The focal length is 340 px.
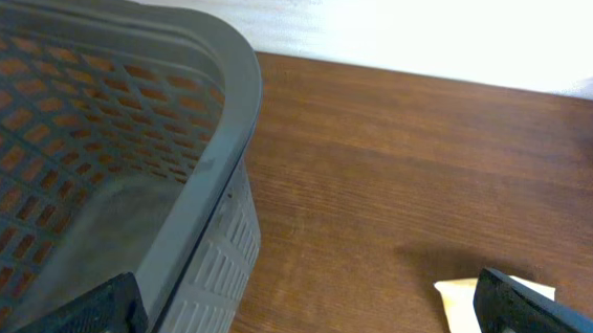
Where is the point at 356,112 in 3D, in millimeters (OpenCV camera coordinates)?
(91, -81, 508)

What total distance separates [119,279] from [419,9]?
1.537 feet

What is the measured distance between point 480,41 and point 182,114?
0.40m

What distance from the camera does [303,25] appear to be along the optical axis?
521mm

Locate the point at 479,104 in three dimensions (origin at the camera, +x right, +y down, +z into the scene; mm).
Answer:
(270, -92, 491)

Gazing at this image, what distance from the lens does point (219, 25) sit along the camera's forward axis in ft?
0.66

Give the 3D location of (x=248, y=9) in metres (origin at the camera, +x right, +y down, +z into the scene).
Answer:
(-0.073, -0.242, 0.529)

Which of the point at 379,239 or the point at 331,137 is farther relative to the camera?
the point at 331,137

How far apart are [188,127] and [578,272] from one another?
452 millimetres

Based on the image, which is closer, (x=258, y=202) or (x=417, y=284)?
(x=417, y=284)

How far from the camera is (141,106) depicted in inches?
12.02

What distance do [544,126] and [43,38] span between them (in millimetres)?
576

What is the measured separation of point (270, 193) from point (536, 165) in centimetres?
35.7

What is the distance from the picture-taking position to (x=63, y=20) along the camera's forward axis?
23.3 centimetres

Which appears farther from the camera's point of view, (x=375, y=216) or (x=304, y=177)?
(x=304, y=177)

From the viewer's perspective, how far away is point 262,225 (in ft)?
1.45

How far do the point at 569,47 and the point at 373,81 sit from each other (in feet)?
0.84

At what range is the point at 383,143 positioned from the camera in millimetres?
478

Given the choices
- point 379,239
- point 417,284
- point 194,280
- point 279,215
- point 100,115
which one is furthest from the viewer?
point 279,215

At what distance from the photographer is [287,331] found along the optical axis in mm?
379

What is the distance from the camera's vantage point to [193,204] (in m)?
0.15

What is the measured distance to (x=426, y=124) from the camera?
48.5cm

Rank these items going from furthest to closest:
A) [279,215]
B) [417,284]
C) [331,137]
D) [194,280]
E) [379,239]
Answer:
[331,137]
[279,215]
[379,239]
[417,284]
[194,280]
